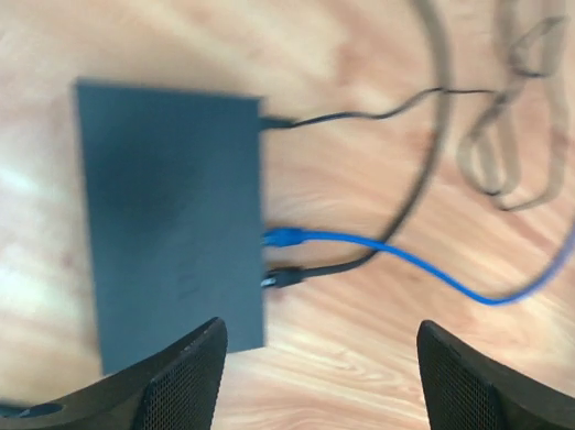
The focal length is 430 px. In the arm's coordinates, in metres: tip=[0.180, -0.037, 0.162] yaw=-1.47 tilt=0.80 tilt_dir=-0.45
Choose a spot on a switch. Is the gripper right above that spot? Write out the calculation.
Switch: pixel (169, 209)
Spot straight below the gripper: (221, 262)
Error right in the picture ≈ -0.028 m
Error up in the picture ≈ 0.033 m
Picture right, in the arm's axes = (cos(yaw), sin(yaw)) = (cos(-1.47), sin(-1.47)) = (0.101, -0.995)
Picture up, in the arm's axes = (-sin(yaw), cos(yaw)) = (0.995, 0.101)
Move = error right * picture right + error up * picture up = -0.028 * (0.101, -0.995) + 0.033 * (0.995, 0.101) = (0.030, 0.031) m
Goal = tip + move = (0.180, -0.037) + (0.030, 0.031) = (0.210, -0.006) m
Distance to move = sqrt(0.030^2 + 0.031^2) = 0.043 m
Lined up (within 0.02 m)? 0.043 >= 0.02, so no
